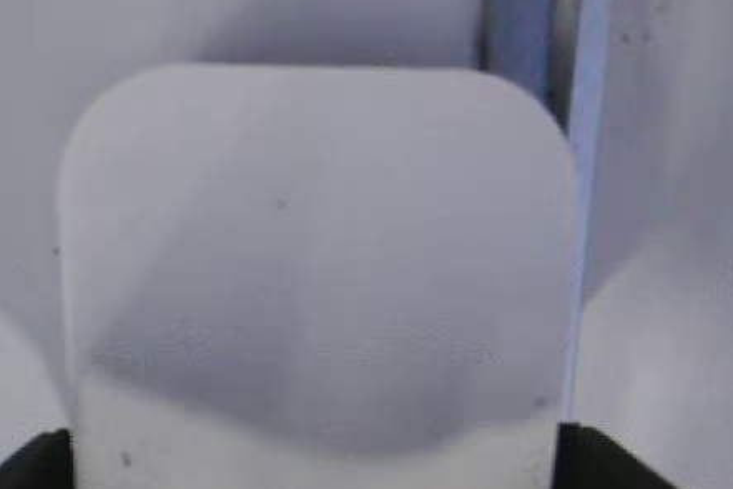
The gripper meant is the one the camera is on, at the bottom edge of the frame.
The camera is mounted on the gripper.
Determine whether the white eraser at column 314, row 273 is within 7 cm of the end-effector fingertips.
yes
